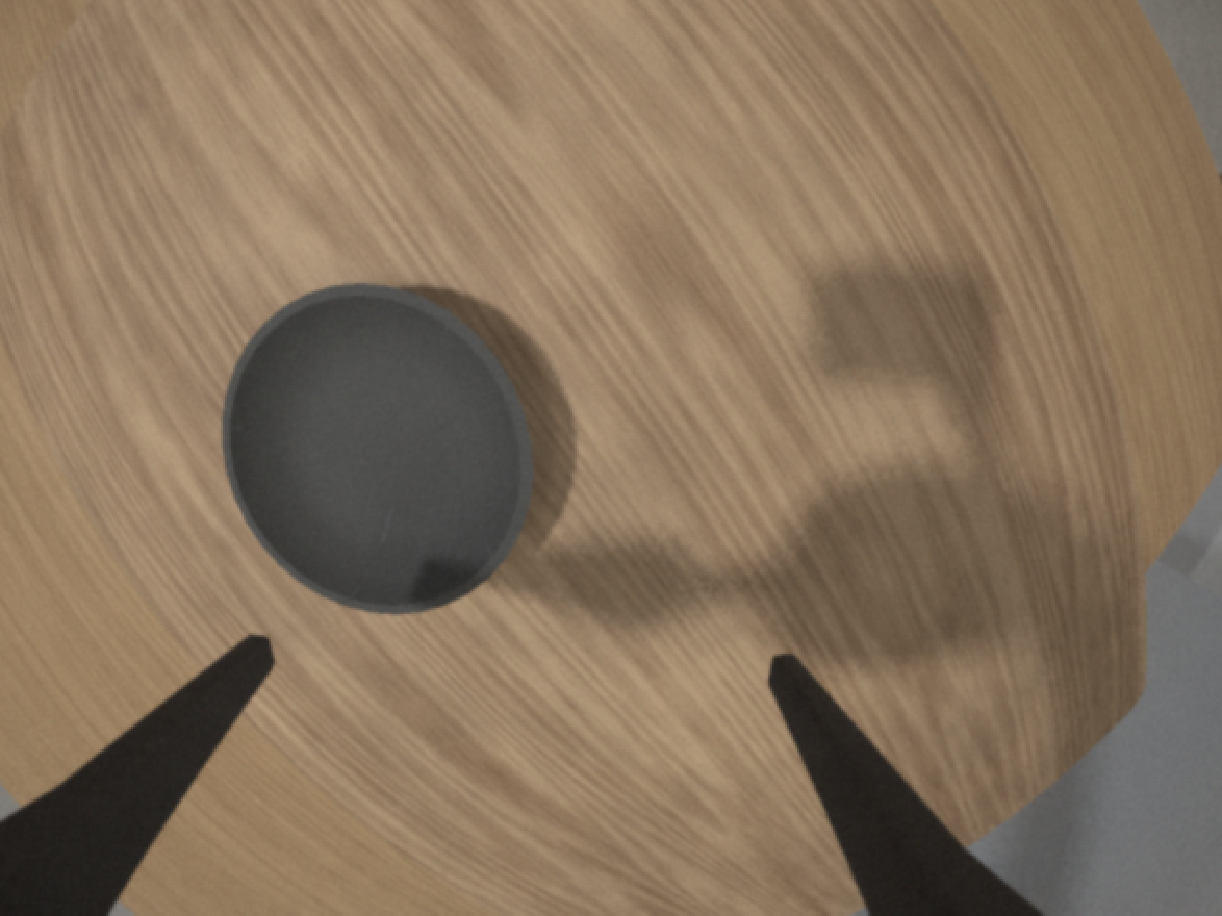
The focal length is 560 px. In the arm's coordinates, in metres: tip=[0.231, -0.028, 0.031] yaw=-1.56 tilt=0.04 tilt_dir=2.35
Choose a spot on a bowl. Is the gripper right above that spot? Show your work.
Bowl: at (377, 448)
Where the gripper would land: (536, 551)
Offset right in the image ≈ -0.044 m
Offset up in the image ≈ 0.031 m
Image right, in the arm's axes = (cos(yaw), sin(yaw)) = (cos(-1.56), sin(-1.56)) = (0.011, -1.000)
Image up, in the arm's axes = (-sin(yaw), cos(yaw)) = (1.000, 0.011)
Move = offset right × image right + offset up × image up = -0.044 × (0.011, -1.000) + 0.031 × (1.000, 0.011) = (0.031, 0.044) m
New position = tip + move = (0.231, -0.028) + (0.031, 0.044) = (0.262, 0.016) m
Length of the move = √(0.031² + 0.044²) = 0.054 m
Lined up (within 0.02 m)? 0.054 ≥ 0.02, so no
